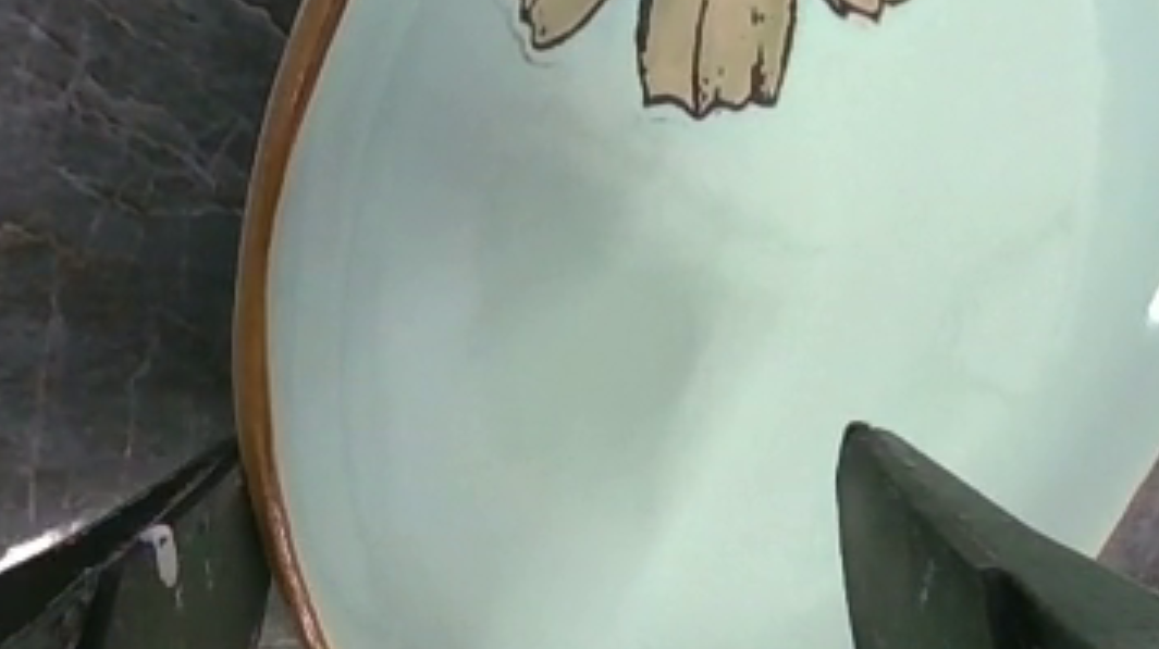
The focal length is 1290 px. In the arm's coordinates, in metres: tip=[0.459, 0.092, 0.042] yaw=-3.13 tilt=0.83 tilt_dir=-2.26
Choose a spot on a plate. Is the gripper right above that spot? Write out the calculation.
Plate: at (781, 53)
Spot straight below the gripper: (458, 409)
Error right in the image: about 0.055 m
Error up in the image: about 0.042 m
Image right, in the arm's axes = (cos(yaw), sin(yaw)) = (cos(-3.13), sin(-3.13)) = (-1.000, -0.012)
Image up, in the arm's axes = (-sin(yaw), cos(yaw)) = (0.012, -1.000)
Move = error right * image right + error up * image up = 0.055 * (-1.000, -0.012) + 0.042 * (0.012, -1.000) = (-0.054, -0.043) m
Target = tip + move = (0.459, 0.092) + (-0.054, -0.043) = (0.405, 0.049) m
Distance to move = sqrt((-0.054)^2 + (-0.043)^2) = 0.069 m
Lined up (within 0.02 m)? 0.069 >= 0.02, so no
